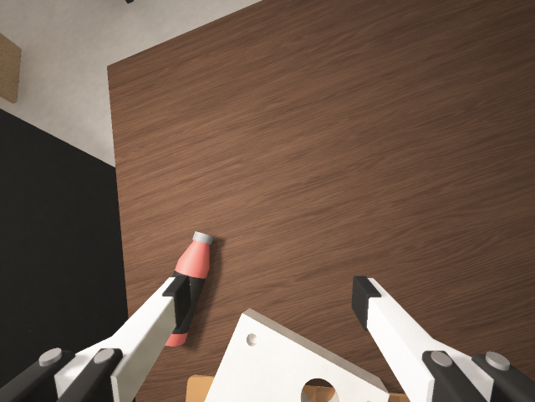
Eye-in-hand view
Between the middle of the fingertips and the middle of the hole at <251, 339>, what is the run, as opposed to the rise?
0.10 metres
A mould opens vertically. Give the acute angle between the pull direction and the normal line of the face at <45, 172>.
90 deg
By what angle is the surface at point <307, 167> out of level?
0 deg
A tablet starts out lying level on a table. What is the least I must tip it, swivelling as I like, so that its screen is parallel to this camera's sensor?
19 deg
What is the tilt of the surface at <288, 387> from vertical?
90 deg
